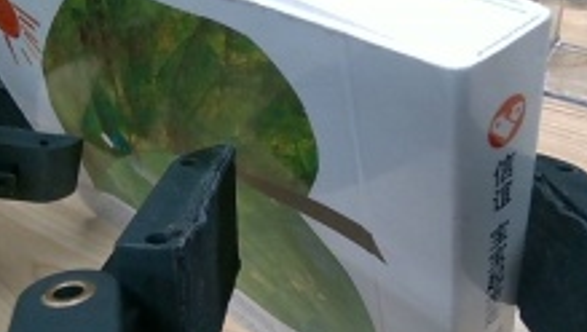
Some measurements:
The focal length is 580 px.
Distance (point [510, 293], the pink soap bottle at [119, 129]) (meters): not in frame
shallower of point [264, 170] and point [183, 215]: point [183, 215]
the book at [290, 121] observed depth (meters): 0.087
